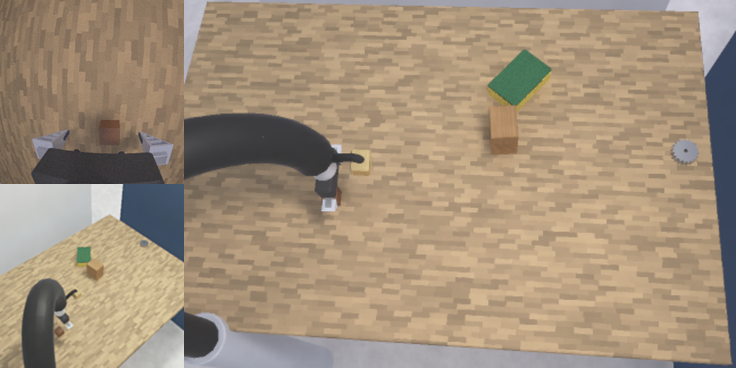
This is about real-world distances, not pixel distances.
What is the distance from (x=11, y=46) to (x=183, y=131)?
365 millimetres

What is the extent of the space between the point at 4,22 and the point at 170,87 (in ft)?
1.153

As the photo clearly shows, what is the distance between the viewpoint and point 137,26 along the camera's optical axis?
6.48 inches

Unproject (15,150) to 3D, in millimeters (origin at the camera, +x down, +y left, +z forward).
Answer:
(148, 202, 269)

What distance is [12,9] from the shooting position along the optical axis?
0.657ft

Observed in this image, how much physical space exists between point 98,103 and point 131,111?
51 millimetres

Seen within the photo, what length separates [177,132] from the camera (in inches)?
7.22

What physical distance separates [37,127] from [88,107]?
118 mm

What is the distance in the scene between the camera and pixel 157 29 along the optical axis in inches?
6.27

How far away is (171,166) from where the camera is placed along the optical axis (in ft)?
0.651

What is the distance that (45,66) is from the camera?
206mm

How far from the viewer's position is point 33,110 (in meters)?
0.228

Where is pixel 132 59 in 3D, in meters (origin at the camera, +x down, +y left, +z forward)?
(-0.048, -0.059, 0.176)

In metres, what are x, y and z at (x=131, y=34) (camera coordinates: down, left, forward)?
(-0.086, -0.055, 0.169)

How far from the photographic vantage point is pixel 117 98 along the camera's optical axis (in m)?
0.192

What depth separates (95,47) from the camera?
0.184 m
